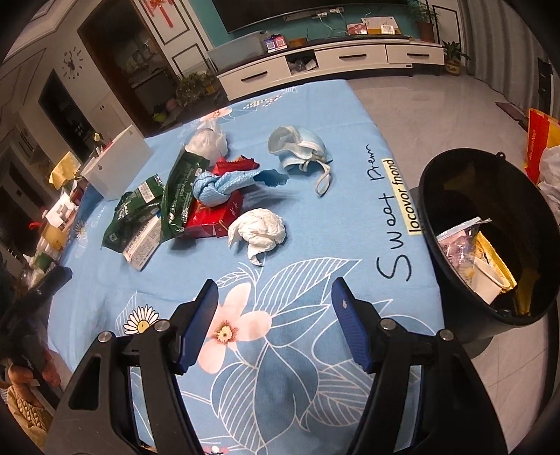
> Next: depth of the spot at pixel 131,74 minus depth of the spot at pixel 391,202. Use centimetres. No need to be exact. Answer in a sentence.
Depth difference is 209 cm.
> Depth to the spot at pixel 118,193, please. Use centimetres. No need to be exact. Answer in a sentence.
The spot at pixel 118,193 sits about 45 cm away.
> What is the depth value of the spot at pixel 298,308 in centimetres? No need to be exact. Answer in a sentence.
That's 17 cm.
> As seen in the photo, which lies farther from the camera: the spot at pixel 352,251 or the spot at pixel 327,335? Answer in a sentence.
The farther one is the spot at pixel 352,251.
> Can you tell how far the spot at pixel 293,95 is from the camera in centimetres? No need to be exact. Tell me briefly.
Maybe 43 cm.
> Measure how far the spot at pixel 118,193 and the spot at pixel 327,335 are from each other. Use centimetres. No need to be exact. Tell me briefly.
Somewhere around 58 cm.
